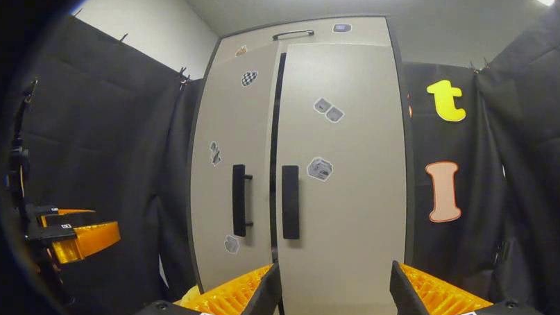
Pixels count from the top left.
camera range to the spot at <245, 112>: 49.6 centimetres.
closer one (the spot at <421, 173>, the spot at <280, 62>): The spot at <280, 62>.
the spot at <283, 49> or the spot at <270, 12> nearer camera: The spot at <283, 49>.
straight-line distance the spot at <283, 49> to the spot at <312, 289>: 63.7 centimetres.
the spot at <312, 289> z-depth: 37.8 centimetres.
depth reading for the spot at <251, 125>: 48.2 centimetres.
